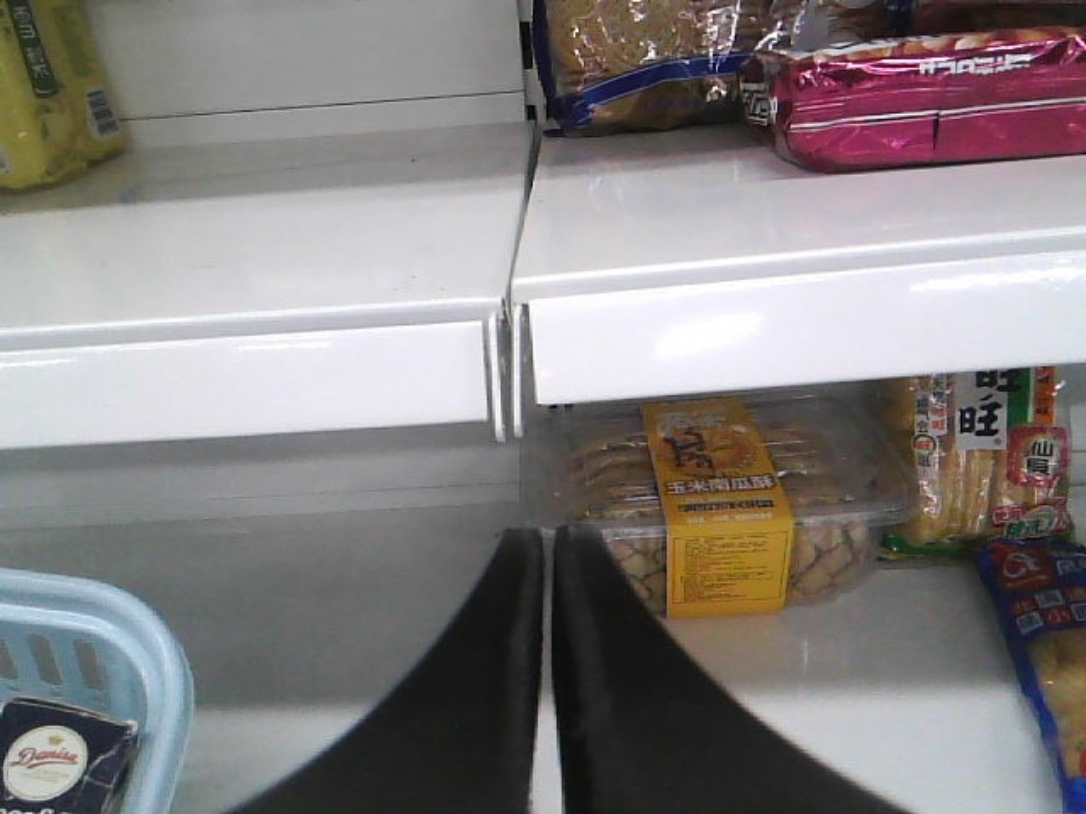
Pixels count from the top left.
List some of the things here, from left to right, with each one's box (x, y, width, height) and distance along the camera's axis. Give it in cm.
1. light blue plastic basket: [0, 568, 193, 246], 31.6 cm
2. black snack packet: [0, 699, 137, 115], 27.0 cm
3. yellow snack bag: [0, 0, 124, 190], 46.3 cm
4. dark blue snack bag: [533, 0, 232, 136], 43.5 cm
5. clear plastic cookie container: [546, 393, 367, 219], 51.1 cm
6. red snack package: [743, 27, 343, 144], 28.7 cm
7. yellow snack bag: [879, 366, 192, 194], 55.3 cm
8. dark blue snack bag: [976, 539, 110, 275], 49.6 cm

